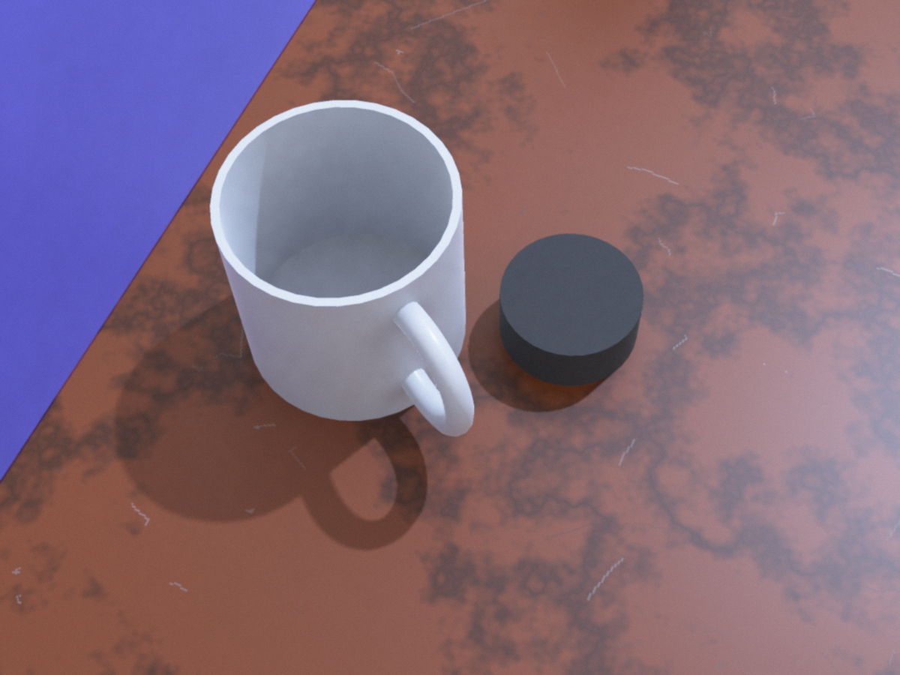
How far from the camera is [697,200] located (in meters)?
0.548

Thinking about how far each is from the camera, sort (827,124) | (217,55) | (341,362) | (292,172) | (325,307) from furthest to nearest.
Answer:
(217,55), (827,124), (292,172), (341,362), (325,307)

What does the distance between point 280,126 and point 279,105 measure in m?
0.112

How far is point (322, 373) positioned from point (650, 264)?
0.145m

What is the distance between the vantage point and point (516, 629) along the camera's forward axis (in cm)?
46.1

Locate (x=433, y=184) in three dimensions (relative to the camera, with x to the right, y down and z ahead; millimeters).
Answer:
(-6, -55, 483)

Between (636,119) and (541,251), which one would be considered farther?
(636,119)

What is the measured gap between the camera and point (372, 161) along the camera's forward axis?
49.7 cm

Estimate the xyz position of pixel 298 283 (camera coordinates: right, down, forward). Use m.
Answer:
(-0.060, -0.021, 0.529)

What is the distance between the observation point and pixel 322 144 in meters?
0.488

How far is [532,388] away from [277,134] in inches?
5.28

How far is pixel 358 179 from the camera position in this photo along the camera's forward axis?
19.99 inches

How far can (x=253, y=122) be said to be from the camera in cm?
57.4

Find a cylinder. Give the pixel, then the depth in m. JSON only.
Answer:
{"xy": [570, 309], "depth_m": 0.497}

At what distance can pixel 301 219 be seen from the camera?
0.520 m

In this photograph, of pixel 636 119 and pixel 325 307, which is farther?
pixel 636 119

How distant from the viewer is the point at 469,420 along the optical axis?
17.69 inches

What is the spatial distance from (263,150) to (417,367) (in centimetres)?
9.5
